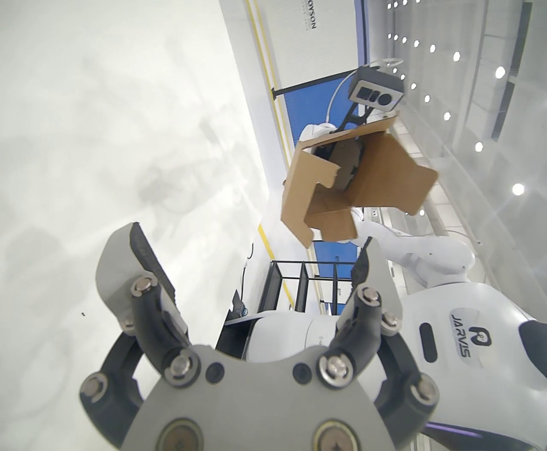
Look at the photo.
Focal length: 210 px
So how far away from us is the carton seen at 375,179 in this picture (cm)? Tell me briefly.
About 19.2 centimetres.
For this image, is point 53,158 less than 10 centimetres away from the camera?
no
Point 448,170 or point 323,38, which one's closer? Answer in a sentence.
Point 323,38 is the nearer one.
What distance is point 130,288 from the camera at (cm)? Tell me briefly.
Roughly 7.4 centimetres from the viewpoint.
